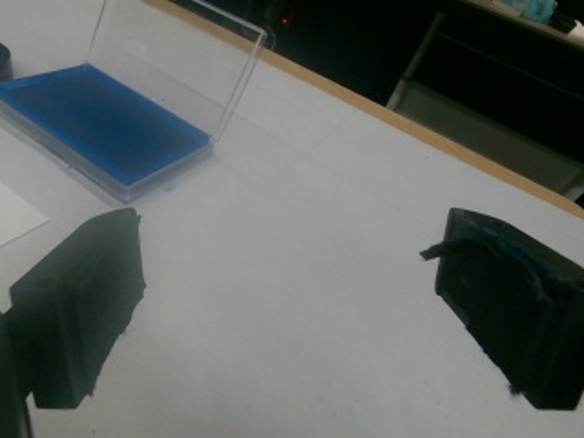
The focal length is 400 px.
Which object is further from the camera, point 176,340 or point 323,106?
point 323,106

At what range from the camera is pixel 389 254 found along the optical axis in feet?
0.921

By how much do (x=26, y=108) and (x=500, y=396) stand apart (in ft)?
1.093

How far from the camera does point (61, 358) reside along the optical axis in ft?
0.199

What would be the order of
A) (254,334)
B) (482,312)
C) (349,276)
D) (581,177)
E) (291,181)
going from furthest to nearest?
(581,177)
(291,181)
(349,276)
(254,334)
(482,312)

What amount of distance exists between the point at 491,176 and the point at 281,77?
0.250 m

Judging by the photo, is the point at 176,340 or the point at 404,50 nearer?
the point at 176,340

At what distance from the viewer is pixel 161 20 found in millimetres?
303

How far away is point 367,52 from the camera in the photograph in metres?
1.655

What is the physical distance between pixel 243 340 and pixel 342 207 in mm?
144

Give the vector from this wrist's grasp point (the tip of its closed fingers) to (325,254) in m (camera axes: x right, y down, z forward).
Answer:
(0.022, 0.017, 0.147)

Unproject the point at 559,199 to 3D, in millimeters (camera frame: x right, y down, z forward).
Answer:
(305, -22, 479)

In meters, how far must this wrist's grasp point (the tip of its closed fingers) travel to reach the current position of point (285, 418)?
0.100

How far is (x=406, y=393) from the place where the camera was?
202mm

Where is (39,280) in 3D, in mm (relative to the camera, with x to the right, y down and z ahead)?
(-40, 10, 59)

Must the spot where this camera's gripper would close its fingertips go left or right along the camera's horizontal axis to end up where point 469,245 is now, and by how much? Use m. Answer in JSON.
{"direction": "right", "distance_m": 0.039}

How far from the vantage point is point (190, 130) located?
0.945ft

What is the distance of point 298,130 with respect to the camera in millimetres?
375

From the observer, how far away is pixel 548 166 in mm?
1622

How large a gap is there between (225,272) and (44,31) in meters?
0.328

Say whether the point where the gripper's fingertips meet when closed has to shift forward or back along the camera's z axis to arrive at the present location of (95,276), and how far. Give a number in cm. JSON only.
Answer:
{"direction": "back", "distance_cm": 4.5}

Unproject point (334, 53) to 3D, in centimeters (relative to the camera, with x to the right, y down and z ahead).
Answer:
(17.9, -70.4, 170.8)

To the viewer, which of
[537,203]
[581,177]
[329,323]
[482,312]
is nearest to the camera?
[482,312]

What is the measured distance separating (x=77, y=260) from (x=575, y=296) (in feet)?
0.270

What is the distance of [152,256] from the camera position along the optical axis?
212 mm

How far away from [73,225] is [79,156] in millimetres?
50

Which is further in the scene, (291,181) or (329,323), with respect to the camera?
(291,181)
